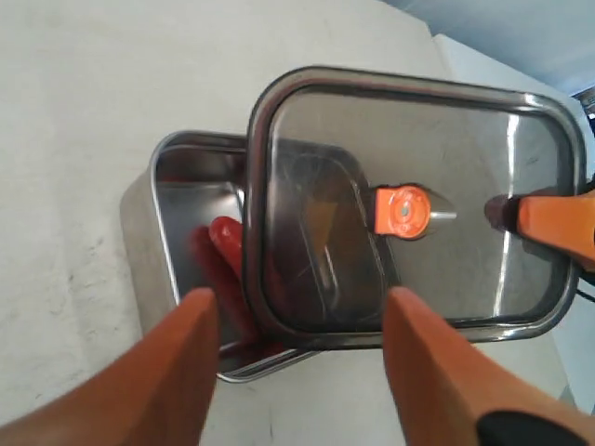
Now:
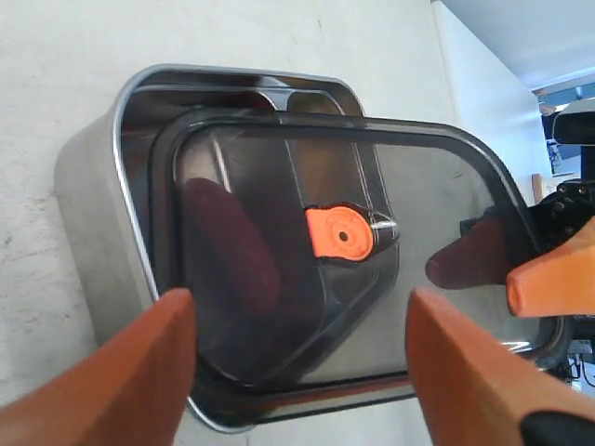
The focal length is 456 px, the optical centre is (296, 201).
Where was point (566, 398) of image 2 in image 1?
on the gripper
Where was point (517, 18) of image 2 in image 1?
[530, 32]
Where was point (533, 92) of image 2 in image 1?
[573, 97]
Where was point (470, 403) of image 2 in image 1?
on the gripper
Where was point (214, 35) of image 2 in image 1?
[213, 109]
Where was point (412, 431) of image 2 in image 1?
hidden
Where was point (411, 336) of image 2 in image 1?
on the gripper
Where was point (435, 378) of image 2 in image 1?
on the gripper
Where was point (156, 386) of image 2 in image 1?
on the gripper
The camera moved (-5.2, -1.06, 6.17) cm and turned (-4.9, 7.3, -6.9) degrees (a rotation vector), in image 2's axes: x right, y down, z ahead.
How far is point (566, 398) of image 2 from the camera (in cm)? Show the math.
Match in image 1: it moves with the camera, so can't triangulate
Depth ≈ 7.0 cm
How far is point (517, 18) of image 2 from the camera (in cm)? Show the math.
Match in image 1: (530, 32)
Lens distortion: small
Without the rotation = (530, 32) rotated by (4.9, -7.3, 6.9) degrees = (487, 23)
Shift in x = 487 − 517 = -30 px
Pixels from centre = 487 − 296 = 191 px
Depth = (focal length × move right − pixels from centre × move ahead) / shift = (456 × (-5.2) − 191 × 6.17) / (-30) = (-2371.2 − 1178.47) / (-30) = -3549.67 / (-30) = 118.3 cm
